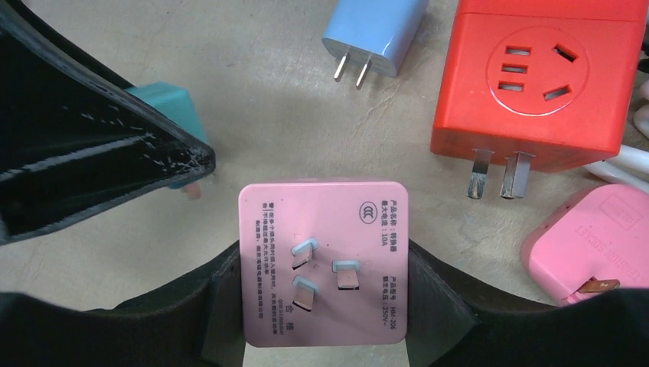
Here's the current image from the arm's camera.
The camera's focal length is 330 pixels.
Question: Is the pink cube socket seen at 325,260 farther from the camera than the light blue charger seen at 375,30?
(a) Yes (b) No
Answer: (b)

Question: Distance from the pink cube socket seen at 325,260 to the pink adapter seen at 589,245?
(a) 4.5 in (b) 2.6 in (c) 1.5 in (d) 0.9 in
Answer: (a)

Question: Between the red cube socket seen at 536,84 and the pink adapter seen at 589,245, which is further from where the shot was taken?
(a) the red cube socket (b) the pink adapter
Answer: (b)

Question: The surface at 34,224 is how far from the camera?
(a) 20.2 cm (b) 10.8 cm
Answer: (b)

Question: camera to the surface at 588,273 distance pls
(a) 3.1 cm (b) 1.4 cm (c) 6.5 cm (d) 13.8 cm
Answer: (d)

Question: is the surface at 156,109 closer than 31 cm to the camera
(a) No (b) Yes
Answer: (b)

